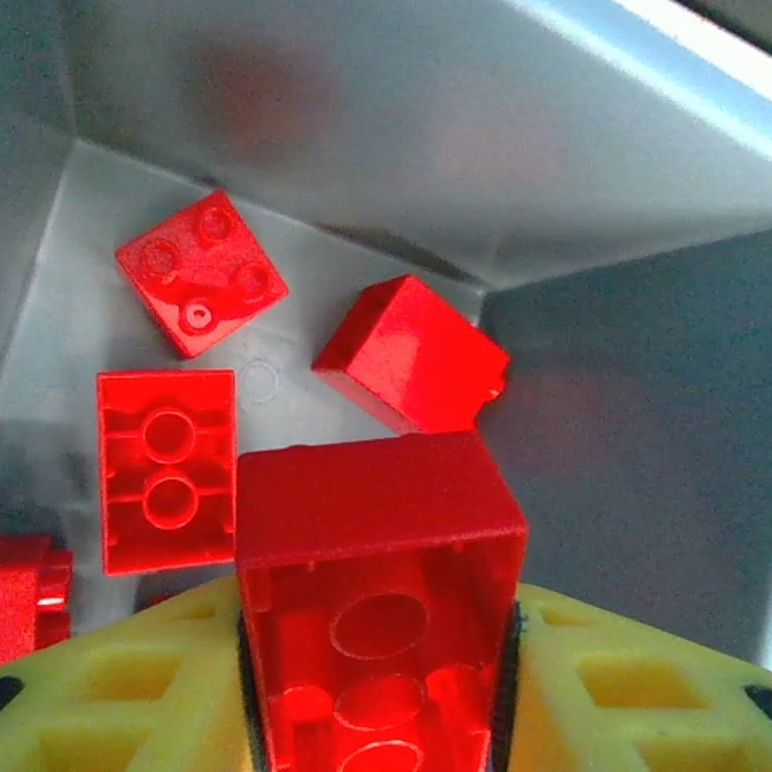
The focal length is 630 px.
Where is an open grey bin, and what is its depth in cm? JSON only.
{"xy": [660, 402], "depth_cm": 13.1}
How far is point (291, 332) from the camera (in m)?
0.183
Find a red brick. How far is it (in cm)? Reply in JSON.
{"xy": [380, 557], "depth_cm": 6.9}
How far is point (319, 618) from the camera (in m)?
0.071
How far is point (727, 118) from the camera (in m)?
0.094
